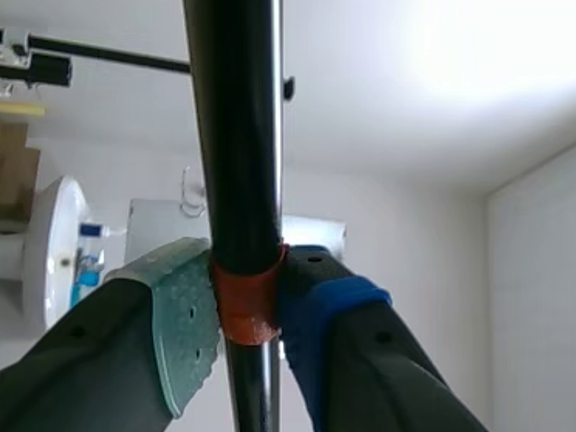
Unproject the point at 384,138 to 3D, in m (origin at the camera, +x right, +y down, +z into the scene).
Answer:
(0.351, -0.278, 2.204)

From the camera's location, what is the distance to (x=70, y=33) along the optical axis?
5.381 ft

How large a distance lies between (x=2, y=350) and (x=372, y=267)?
4.715 feet

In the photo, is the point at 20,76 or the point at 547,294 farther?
the point at 547,294

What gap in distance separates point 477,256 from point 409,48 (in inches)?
52.04

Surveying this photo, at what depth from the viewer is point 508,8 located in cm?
144.3

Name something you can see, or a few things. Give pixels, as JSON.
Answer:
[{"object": "long black rod", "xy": [226, 79]}]

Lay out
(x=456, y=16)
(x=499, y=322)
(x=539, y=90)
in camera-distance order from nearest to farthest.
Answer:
(x=456, y=16), (x=539, y=90), (x=499, y=322)

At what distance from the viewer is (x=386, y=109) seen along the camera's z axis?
198.8cm

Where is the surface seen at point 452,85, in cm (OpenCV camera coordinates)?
(49.2, -38.6, 180.9)

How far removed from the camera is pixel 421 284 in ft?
8.439

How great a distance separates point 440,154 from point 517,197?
0.429 meters

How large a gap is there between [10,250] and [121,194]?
49.9cm

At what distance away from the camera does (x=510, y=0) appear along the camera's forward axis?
1412 mm

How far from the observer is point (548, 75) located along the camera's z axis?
5.567 feet

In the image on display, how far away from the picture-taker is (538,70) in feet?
5.526

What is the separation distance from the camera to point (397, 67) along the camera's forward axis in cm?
174.0

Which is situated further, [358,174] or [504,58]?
[358,174]
